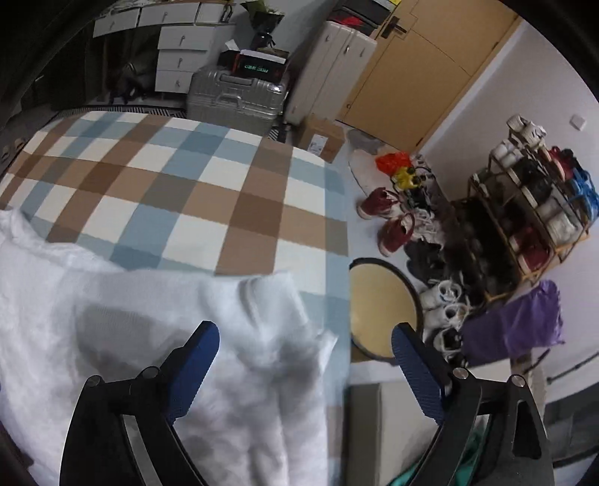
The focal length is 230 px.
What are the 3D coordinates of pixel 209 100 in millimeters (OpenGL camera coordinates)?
(-441, 728, -807)

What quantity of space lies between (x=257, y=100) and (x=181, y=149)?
2.443 ft

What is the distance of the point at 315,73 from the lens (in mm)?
858

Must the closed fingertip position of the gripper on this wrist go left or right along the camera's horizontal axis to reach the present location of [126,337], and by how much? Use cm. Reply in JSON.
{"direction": "left", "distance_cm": 15.2}

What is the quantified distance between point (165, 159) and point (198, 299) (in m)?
0.241

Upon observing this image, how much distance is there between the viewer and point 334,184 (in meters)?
0.381

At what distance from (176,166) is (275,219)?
0.562 ft

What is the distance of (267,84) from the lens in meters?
0.779

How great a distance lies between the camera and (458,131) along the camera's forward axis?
129.3cm

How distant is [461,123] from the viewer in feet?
4.113

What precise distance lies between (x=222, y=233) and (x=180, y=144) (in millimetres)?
194

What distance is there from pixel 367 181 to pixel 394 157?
14.71 inches

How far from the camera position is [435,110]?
1.331 meters

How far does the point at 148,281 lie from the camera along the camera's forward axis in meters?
0.170

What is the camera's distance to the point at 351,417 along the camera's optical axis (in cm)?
19.4

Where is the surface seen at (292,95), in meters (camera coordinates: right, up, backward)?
(-0.072, 0.846, -0.973)

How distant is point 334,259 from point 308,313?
0.086 m

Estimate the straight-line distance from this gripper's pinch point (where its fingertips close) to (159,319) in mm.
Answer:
129

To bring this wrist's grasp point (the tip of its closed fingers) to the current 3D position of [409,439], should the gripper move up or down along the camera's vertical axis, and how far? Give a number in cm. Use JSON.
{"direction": "down", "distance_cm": 14.1}

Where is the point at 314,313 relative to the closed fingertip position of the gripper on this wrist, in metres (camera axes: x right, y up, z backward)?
(0.008, -0.024, -0.120)

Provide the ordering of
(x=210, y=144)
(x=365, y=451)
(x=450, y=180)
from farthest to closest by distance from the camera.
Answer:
(x=450, y=180) > (x=210, y=144) > (x=365, y=451)

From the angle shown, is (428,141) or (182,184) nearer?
(182,184)

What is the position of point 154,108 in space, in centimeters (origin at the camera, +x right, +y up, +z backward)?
(-90.4, 90.0, -93.6)

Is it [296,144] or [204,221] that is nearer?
[204,221]

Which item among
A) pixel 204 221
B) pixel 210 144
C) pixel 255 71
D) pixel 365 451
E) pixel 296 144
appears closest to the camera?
pixel 365 451

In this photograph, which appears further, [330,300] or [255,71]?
[255,71]

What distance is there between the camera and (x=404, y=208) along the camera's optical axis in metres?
1.156
